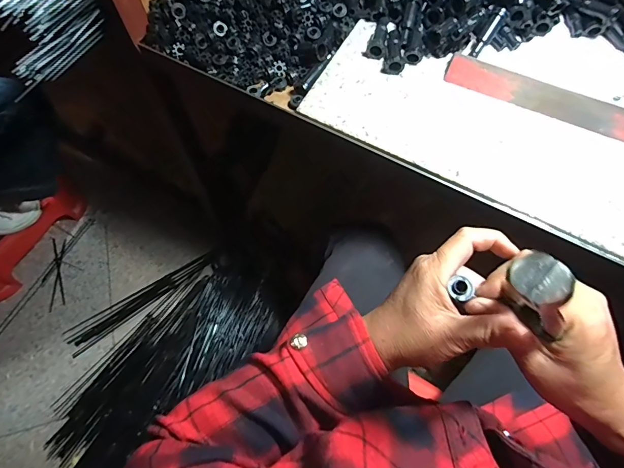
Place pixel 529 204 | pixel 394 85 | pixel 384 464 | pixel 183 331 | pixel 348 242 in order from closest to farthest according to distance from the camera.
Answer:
1. pixel 384 464
2. pixel 529 204
3. pixel 394 85
4. pixel 348 242
5. pixel 183 331

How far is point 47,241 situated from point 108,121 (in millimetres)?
442

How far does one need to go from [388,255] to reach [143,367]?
33.70 inches

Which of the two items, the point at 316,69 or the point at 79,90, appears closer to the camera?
the point at 316,69

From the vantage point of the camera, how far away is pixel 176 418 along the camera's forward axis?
313 mm

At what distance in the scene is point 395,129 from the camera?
0.45 metres

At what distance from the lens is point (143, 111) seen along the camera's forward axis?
1.21m

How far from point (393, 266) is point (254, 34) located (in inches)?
15.07

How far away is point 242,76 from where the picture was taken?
1.616ft

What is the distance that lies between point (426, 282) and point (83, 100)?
1.31 m

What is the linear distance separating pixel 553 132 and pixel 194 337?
0.94 m

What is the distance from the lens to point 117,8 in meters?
0.45

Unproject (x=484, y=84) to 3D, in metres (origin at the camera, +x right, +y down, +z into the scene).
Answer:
(0.215, -0.188, 0.467)

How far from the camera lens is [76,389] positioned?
1.10 m

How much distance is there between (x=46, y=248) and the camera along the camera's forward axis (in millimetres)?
1254

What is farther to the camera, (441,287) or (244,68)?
(244,68)

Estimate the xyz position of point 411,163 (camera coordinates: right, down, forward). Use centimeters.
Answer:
(11.5, -8.2, 43.6)

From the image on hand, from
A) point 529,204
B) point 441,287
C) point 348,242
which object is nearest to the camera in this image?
point 441,287

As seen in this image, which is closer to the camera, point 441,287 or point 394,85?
point 441,287

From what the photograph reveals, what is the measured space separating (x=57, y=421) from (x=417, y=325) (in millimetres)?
1168

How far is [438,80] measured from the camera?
0.48 metres

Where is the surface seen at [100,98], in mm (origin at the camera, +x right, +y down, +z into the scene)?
(-670, -434, 1197)

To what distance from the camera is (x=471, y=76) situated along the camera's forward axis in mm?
467
